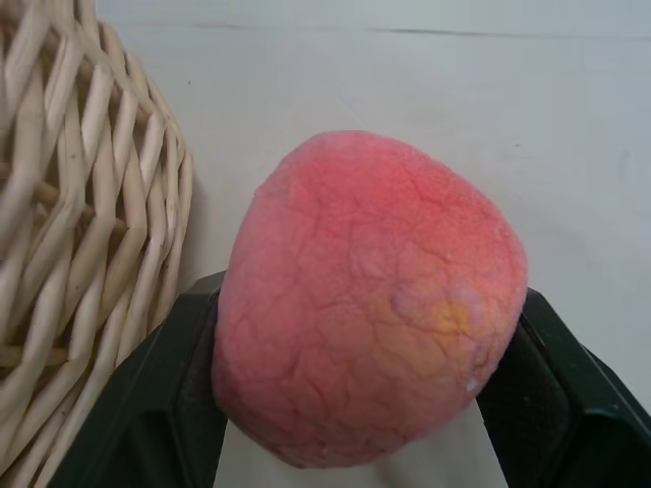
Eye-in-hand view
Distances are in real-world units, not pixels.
**how far between the spot at pixel [495, 329] and the spot at pixel [18, 400]**
~83 millimetres

**Calculate the distance from the spot at pixel [158, 292] to the spot at pixel [350, 161].**
~59 millimetres

**Tell me the distance from the viewpoint to the spot at pixel [495, 329].**
~61 millimetres

**how far away is the spot at pixel [158, 292] from the camera in this shot**
~97 millimetres

**Range to the spot at pixel [350, 161]?**
~68 millimetres

**What's the depth of the spot at pixel [71, 86] in this frame?**
~77 millimetres

